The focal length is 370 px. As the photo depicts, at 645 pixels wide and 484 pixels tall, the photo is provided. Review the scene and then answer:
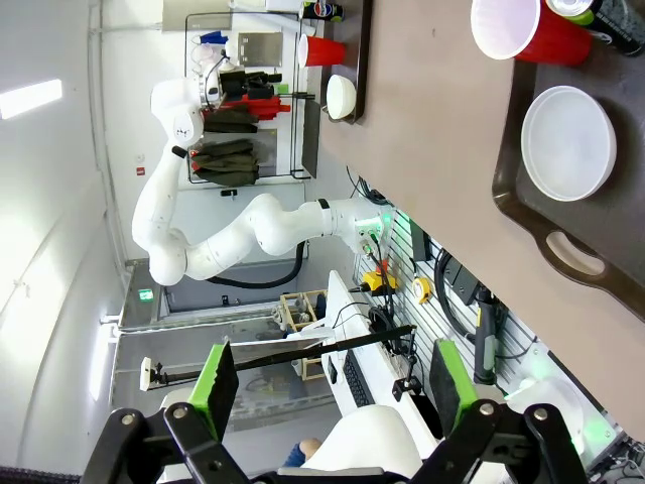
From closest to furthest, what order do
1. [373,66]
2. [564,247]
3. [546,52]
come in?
[546,52]
[564,247]
[373,66]

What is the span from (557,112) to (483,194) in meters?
0.191

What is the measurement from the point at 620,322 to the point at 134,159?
4466mm

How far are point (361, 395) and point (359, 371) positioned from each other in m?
0.094

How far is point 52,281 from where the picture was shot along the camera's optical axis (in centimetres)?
243.0

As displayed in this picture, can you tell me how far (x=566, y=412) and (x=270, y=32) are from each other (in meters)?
3.995

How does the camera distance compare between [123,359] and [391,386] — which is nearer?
[391,386]

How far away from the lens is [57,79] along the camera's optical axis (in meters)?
2.396

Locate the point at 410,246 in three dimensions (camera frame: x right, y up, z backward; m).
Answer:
(0.229, 0.009, -0.989)

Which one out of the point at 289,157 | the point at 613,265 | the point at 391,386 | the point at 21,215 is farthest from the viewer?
the point at 289,157

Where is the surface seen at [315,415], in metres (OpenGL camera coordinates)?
(-0.106, -1.524, -3.122)

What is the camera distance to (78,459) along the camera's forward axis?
2201 mm

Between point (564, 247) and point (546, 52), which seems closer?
point (546, 52)

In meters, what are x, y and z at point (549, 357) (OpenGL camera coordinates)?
(0.384, -0.186, -0.532)

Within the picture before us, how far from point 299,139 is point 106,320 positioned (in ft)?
9.858

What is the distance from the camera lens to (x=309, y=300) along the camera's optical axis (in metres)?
3.883

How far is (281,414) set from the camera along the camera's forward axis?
10.083ft

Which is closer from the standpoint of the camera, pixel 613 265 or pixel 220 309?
pixel 613 265

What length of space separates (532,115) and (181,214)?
457.0 centimetres

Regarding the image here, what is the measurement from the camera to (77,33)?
2572mm

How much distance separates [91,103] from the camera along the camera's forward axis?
3.144 meters

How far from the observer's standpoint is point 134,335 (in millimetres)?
3559

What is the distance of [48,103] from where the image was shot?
90.57 inches
